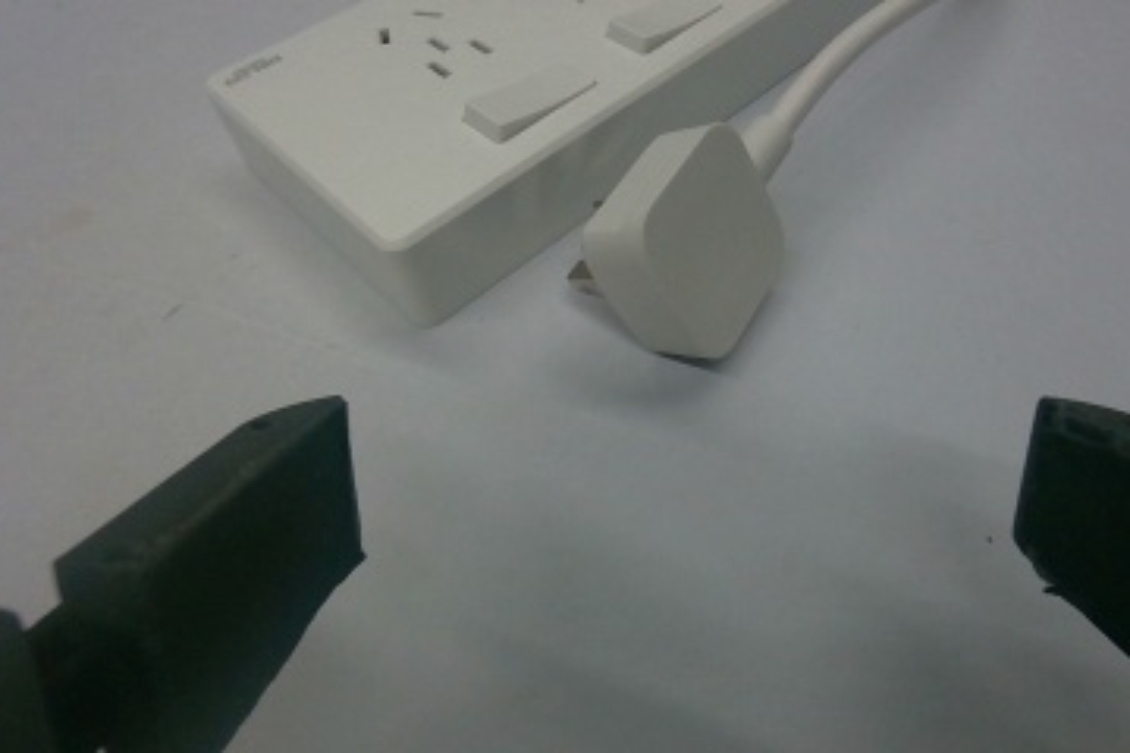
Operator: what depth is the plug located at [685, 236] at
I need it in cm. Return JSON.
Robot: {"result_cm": 12}
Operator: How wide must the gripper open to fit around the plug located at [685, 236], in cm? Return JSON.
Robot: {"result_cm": 4}
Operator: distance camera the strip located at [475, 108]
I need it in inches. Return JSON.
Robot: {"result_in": 6}
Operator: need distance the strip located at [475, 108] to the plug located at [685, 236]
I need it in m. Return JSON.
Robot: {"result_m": 0.06}
